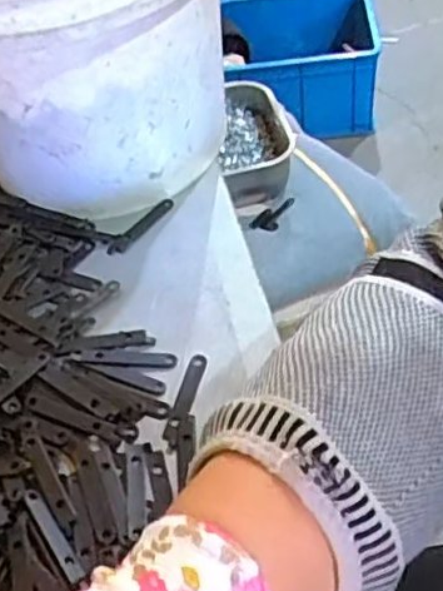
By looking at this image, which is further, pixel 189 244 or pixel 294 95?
pixel 294 95

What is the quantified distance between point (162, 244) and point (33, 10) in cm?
15.1

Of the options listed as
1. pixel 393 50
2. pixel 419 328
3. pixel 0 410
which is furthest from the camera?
pixel 393 50

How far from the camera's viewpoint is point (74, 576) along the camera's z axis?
320 millimetres

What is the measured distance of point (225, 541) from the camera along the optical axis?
23.4 cm

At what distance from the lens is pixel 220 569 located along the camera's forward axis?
23.0cm

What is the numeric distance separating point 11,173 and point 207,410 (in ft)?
0.644

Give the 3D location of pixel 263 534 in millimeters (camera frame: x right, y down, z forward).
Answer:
(13, 74, 244)

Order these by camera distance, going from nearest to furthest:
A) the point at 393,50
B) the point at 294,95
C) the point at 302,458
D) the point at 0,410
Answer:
1. the point at 302,458
2. the point at 0,410
3. the point at 294,95
4. the point at 393,50

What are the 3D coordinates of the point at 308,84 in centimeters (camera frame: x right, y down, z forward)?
(18.6, -45.3, 170.2)

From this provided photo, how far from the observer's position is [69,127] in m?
0.422

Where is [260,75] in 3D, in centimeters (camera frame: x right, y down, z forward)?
(8.4, -47.4, 170.1)

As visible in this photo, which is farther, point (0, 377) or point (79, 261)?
point (79, 261)

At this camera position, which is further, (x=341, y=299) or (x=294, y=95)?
(x=294, y=95)

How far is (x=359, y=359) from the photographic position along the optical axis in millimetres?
287

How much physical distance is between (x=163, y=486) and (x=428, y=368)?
5.25 inches

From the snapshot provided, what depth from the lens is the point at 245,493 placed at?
0.828 ft

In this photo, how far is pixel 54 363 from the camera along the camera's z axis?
397mm

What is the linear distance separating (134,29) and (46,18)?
4.4 cm

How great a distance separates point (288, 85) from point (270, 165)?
94.1 centimetres

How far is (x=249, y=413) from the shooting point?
27.5cm

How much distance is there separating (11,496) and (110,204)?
19.6cm

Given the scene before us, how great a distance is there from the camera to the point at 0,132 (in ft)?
1.432
